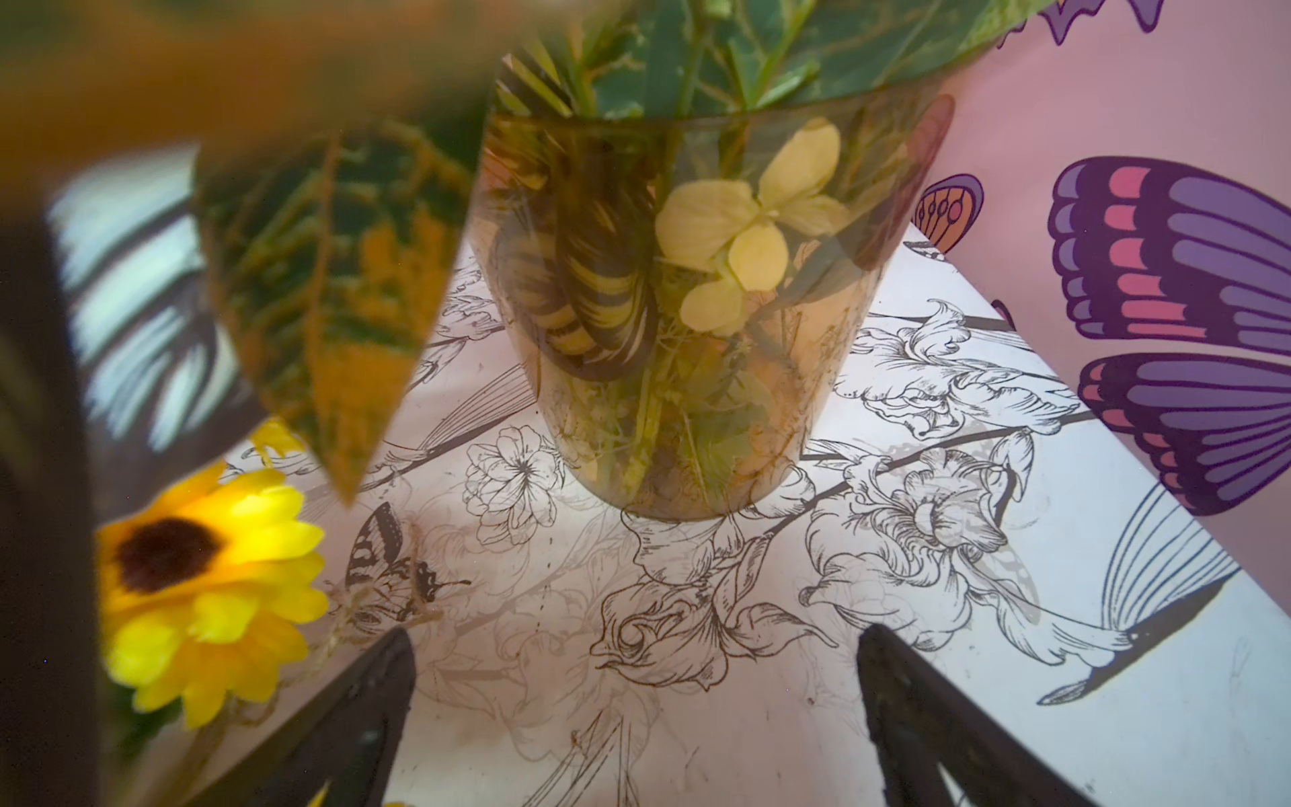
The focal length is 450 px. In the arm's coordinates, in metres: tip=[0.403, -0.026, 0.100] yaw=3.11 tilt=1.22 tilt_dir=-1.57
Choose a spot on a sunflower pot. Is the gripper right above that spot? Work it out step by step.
Sunflower pot: at (683, 250)
Going straight down, the gripper lands at: (657, 735)
Gap right in the picture ≈ 0.014 m
Gap up in the picture ≈ 0.064 m
Picture right, in the arm's axes = (cos(yaw), sin(yaw)) = (cos(3.11), sin(3.11)) = (-1.000, 0.032)
Picture up, in the arm's axes = (-sin(yaw), cos(yaw)) = (-0.032, -1.000)
Move = gap right × picture right + gap up × picture up = 0.014 × (-1.000, 0.032) + 0.064 × (-0.032, -1.000) = (-0.016, -0.064) m
New position = tip + move = (0.403, -0.026) + (-0.016, -0.064) = (0.387, -0.090) m
Distance to move = √((-0.016)² + (-0.064)²) = 0.066 m
Lined up (within 0.02 m)? 0.066 ≥ 0.02, so no
